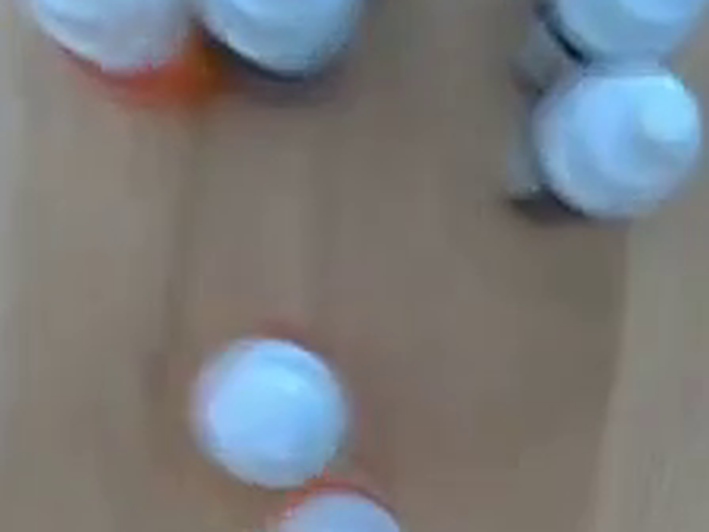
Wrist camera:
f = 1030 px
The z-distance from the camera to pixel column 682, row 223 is 161 millimeters.
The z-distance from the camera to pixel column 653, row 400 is 161 millimeters.
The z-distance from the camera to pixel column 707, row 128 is 161 millimeters.
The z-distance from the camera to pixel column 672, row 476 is 161 millimeters.
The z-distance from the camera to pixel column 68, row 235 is 155 millimeters.
